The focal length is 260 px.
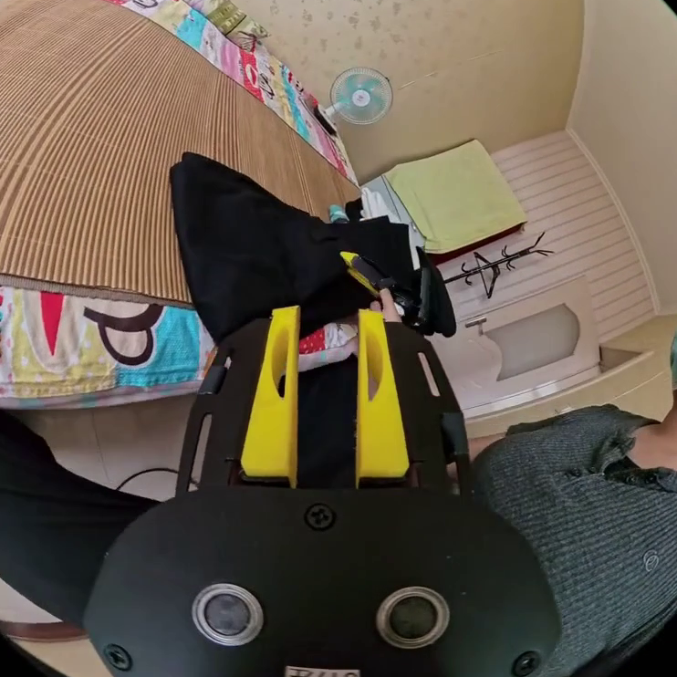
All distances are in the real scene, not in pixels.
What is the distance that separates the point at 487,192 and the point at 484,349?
1.572m

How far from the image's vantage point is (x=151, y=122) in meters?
0.303

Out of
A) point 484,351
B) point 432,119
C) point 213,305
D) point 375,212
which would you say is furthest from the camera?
point 484,351

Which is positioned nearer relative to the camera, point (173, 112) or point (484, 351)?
point (173, 112)

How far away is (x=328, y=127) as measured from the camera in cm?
133.8

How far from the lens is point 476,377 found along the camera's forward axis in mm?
2465

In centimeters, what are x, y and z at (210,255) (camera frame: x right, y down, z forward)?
(-20.1, -12.8, 36.0)

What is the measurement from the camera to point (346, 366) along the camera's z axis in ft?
2.338

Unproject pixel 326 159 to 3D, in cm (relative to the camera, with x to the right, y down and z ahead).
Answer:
(-5.9, -90.8, 111.5)

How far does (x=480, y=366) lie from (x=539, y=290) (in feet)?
3.250

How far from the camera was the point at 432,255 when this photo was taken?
92.55 inches

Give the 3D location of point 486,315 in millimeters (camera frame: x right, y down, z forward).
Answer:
(1496, -210, 2353)

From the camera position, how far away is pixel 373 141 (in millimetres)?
1907

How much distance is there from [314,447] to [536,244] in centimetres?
282.1

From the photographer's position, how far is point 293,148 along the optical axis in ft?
2.689

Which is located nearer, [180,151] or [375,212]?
[180,151]

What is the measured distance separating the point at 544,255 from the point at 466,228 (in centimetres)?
91.5

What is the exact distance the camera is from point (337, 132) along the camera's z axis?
1432mm

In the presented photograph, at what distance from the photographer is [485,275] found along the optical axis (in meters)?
2.319

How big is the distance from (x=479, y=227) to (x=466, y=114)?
3.661 feet

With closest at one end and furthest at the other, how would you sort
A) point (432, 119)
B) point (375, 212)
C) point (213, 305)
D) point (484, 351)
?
point (213, 305)
point (375, 212)
point (432, 119)
point (484, 351)

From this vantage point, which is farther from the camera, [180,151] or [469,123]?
[469,123]

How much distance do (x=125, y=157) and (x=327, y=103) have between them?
1.866 m
